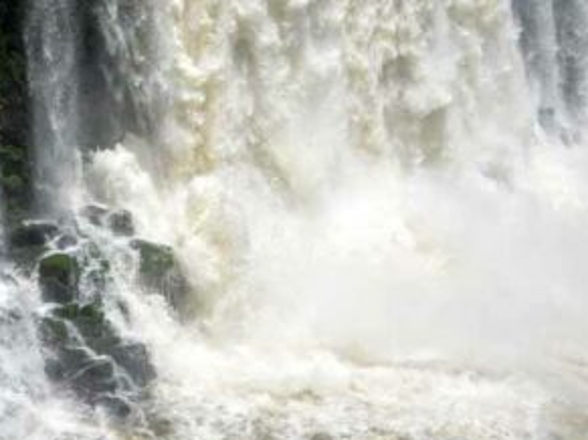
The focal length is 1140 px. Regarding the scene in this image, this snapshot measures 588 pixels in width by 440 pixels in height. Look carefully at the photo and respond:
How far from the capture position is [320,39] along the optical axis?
64.7 feet

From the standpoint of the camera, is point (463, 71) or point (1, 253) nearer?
point (1, 253)

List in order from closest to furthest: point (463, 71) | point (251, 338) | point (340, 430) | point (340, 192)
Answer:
point (340, 430), point (251, 338), point (340, 192), point (463, 71)

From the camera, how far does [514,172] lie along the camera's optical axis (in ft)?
79.7

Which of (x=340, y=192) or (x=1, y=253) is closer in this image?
(x=1, y=253)

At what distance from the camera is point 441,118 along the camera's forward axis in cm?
2267

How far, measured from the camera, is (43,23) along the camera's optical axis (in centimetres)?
1539

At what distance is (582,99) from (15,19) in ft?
59.2

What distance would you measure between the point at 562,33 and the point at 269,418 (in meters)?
18.6

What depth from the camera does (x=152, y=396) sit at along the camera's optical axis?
13664mm

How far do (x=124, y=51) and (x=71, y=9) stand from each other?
977 mm

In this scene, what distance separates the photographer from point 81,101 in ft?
53.3

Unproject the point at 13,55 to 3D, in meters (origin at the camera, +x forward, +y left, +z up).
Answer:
(15.31, 3.84, 2.26)

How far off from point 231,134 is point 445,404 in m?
5.69

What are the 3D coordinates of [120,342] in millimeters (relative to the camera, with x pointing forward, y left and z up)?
(13914, 2119, -1499)

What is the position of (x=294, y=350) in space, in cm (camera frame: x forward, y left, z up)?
(1567, 2, -175)

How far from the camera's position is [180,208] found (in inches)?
658

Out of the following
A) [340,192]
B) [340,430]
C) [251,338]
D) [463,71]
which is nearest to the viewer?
[340,430]

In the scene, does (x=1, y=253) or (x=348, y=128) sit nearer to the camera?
(x=1, y=253)

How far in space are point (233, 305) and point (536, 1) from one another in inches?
581

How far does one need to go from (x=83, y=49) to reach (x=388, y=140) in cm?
730

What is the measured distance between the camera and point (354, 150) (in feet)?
67.8

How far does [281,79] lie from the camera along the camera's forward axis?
18849 millimetres
